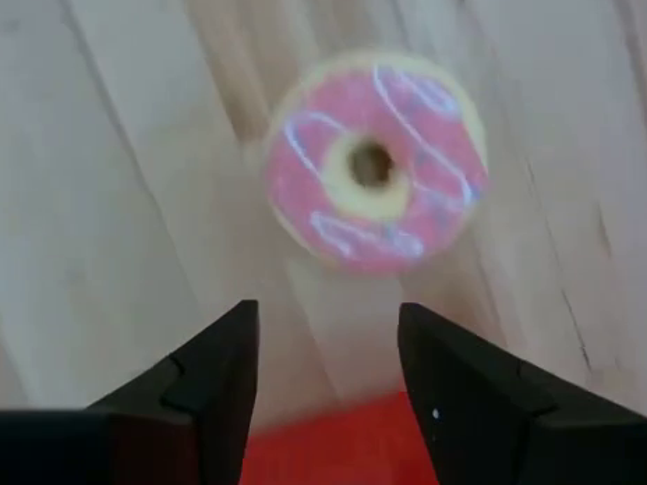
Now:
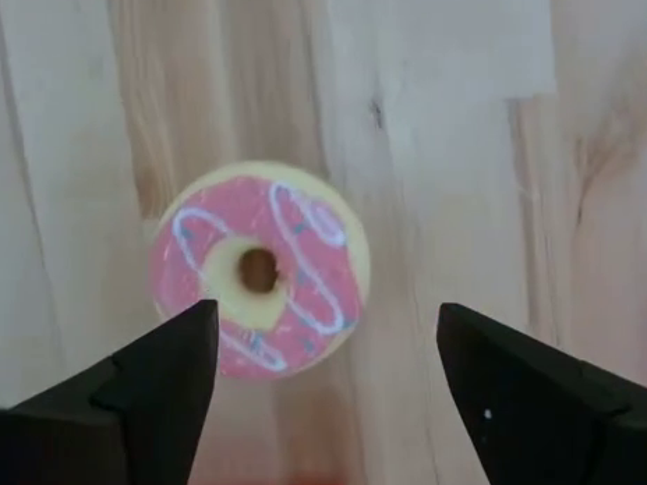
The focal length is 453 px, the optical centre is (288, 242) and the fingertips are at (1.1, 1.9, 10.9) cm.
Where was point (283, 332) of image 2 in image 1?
[414, 216]
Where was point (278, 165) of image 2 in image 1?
[370, 53]
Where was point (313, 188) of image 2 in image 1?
[414, 66]
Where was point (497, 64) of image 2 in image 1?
out of view
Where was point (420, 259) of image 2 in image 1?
[527, 122]
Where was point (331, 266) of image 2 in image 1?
[450, 139]
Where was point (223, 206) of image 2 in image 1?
[331, 103]
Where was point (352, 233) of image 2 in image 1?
[462, 102]
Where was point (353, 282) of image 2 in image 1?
[473, 151]
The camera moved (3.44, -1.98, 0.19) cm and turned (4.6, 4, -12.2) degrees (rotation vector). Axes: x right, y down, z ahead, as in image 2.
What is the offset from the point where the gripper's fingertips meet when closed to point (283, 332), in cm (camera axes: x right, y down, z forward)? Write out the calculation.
In image 1: (414, 216)
Lens distortion: small
With the camera's turn undone = (414, 216) rotated by (-4.6, -4, 12.2) degrees = (380, 276)
Parallax in x = 380 - 283 = 97 px
Pixels from centre = 380 - 288 = 92 px
Depth = (focal length · move right - pixels from centre · move ahead) / parallax = (453 · 3.44 - 92 · 0.19) / 97 = (1558.32 - 17.48) / 97 = 1540.84 / 97 = 15.9 cm
Right of the camera = (x - centre x) · depth / focal length = (283 - 288) · 15.9 / 453 = -0.2 cm
Down from the camera = (y - centre y) · depth / focal length = (332 - 242) · 15.9 / 453 = 3.2 cm
Offset = (right, down, depth) - fingertips = (-0.2, 3.2, 15.9) - (1.1, 1.9, 10.9) = (-1.3, 1.3, 5.0) cm
If I closed now, would that point be between the fingertips? no
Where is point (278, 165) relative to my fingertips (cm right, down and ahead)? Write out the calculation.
In image 1: (370, 53)
Lens distortion: small
With the camera's turn undone = (370, 53) rotated by (-4.6, -4, 12.2) degrees = (369, 113)
Parallax in x = 369 - 278 = 91 px
Pixels from centre = 369 - 288 = 81 px
Depth = (focal length · move right - pixels from centre · move ahead) / parallax = (453 · 3.44 - 81 · 0.19) / 91 = (1558.32 - 15.39) / 91 = 1542.93 / 91 = 17.0 cm
Right of the camera = (x - centre x) · depth / focal length = (278 - 288) · 17.0 / 453 = -0.4 cm
Down from the camera = (y - centre y) · depth / focal length = (165 - 242) · 17.0 / 453 = -2.9 cm
Offset = (right, down, depth) - fingertips = (-0.4, -2.9, 17.0) - (1.1, 1.9, 10.9) = (-1.5, -4.8, 6.1) cm
If I closed now, would that point be between the fingertips? no
